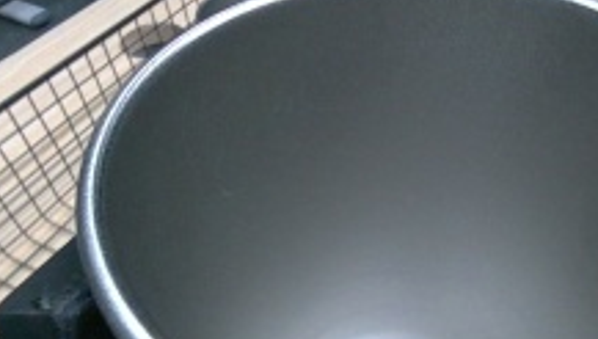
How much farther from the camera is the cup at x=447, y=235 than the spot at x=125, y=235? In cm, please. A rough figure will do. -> 6 centimetres.
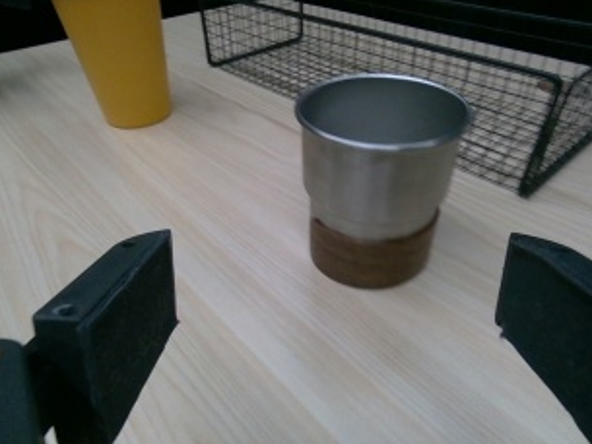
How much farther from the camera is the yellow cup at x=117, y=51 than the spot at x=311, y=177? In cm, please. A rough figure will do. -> 13 centimetres.
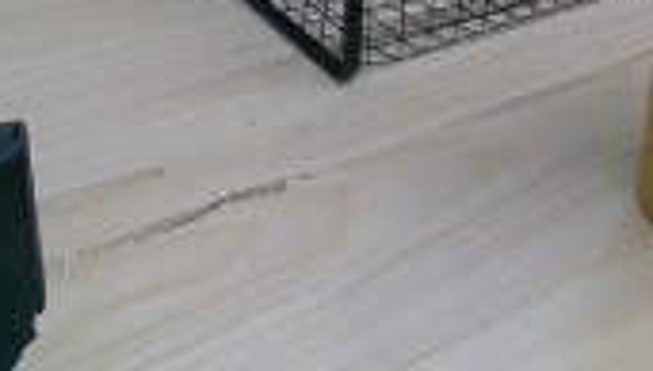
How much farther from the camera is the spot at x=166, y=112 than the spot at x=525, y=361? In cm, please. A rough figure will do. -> 8 centimetres.
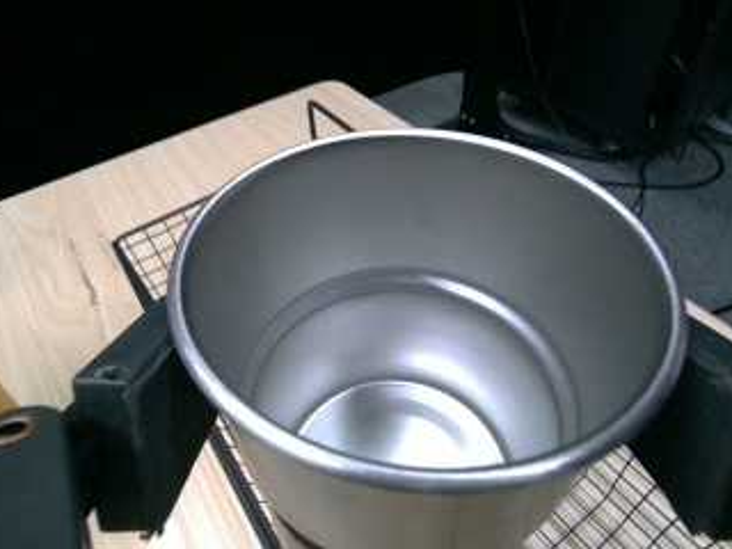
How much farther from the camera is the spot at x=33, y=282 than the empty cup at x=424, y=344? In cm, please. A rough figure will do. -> 27 centimetres.
